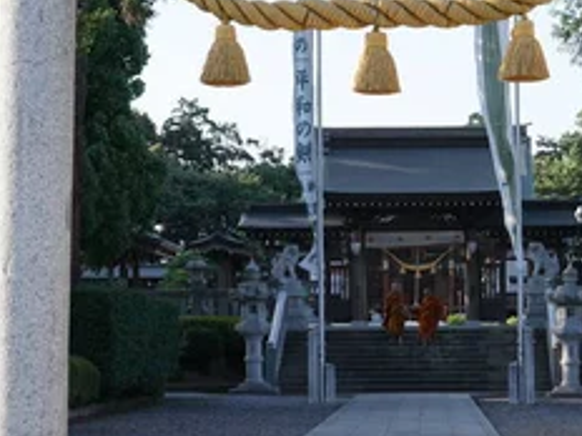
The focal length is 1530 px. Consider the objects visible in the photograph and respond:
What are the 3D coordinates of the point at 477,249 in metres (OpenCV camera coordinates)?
(4.80, 0.81, 39.11)

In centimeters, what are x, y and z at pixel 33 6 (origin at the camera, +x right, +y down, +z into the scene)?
(-149, -123, 889)

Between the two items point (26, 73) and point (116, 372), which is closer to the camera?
point (26, 73)

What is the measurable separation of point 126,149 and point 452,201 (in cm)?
892

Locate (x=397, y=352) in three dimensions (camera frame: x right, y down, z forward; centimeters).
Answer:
(229, 287, 3280)

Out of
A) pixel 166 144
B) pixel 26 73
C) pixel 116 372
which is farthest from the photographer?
pixel 166 144

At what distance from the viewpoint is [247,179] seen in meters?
53.5

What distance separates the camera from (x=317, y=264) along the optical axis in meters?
27.3

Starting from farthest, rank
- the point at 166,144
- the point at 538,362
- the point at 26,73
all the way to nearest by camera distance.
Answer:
the point at 166,144 > the point at 538,362 > the point at 26,73

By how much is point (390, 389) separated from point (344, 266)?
34.2 feet

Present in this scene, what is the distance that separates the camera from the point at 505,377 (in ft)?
101

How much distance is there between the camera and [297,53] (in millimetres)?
27424

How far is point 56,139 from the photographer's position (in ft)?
29.1

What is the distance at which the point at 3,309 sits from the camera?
8.77m

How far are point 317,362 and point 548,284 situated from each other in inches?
236

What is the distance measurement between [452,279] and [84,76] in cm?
1976

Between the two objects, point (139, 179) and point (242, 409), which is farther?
point (139, 179)

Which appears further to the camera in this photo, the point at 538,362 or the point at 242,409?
the point at 538,362

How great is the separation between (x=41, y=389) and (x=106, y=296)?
15.0m

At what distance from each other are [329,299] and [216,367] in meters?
7.12

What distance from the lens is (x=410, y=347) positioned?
33029 millimetres

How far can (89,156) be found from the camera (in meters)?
29.9

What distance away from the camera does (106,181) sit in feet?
99.7
